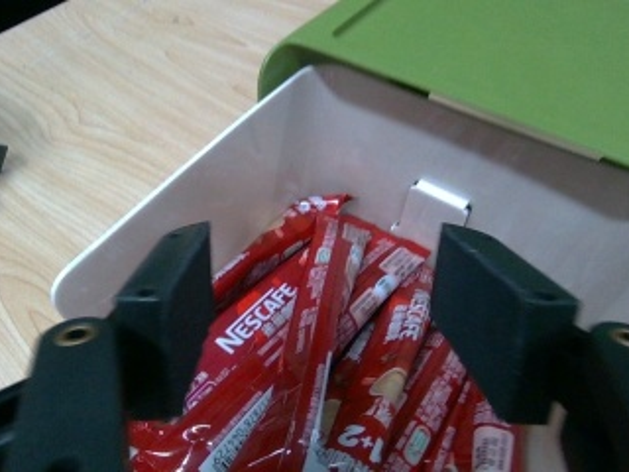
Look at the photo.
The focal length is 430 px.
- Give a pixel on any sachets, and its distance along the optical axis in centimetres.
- x=327, y=286, 14.8 cm
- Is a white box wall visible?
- yes
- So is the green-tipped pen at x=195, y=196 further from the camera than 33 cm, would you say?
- This photo doesn't show any green-tipped pen.
